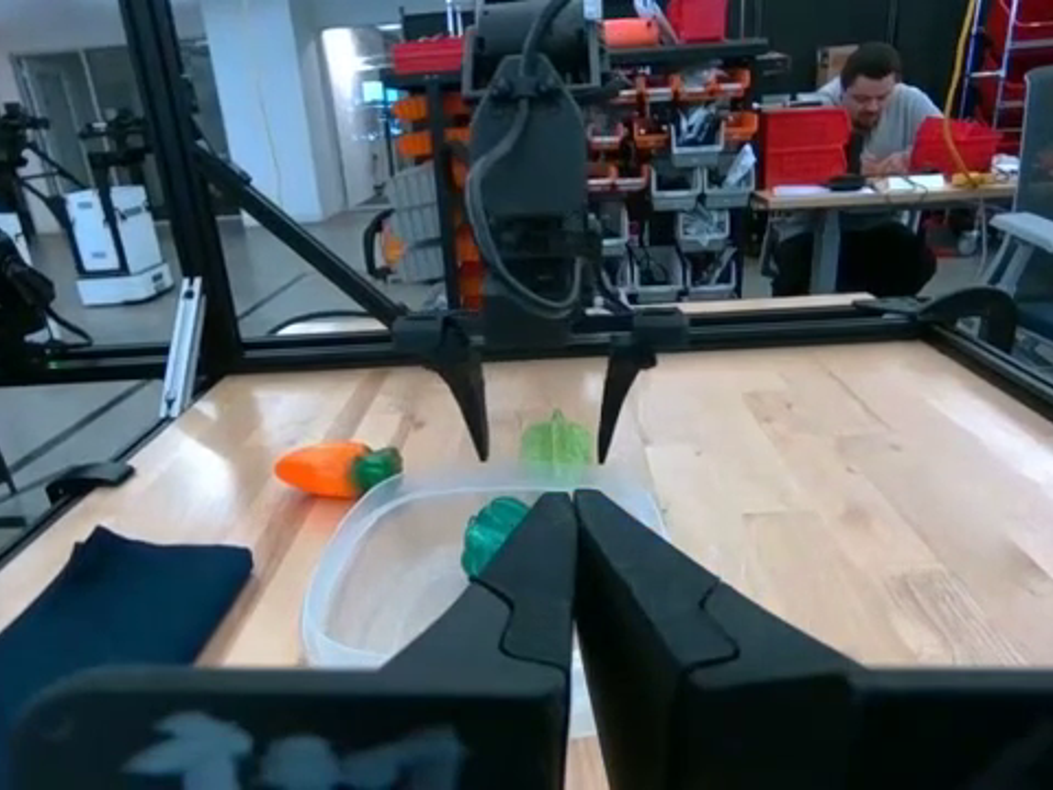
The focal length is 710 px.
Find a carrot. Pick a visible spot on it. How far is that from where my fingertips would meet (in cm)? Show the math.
Where the fingertips would meet: at (566, 519), depth ≈ 10.9 cm
Carrot: at (336, 470), depth ≈ 50.0 cm
Ahead = object depth - fingertip depth = 50.0 - 10.9 = 39.1 cm
Right of the fingertips ≈ -12.4 cm
Down from the fingertips ≈ 3.2 cm
Distance = √(ahead² + right² + down²) = √(39.1² + (-12.4)² + 3.2²) = 41.1 cm
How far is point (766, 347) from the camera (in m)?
0.767
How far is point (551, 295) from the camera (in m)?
0.394
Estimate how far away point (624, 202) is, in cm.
271.8
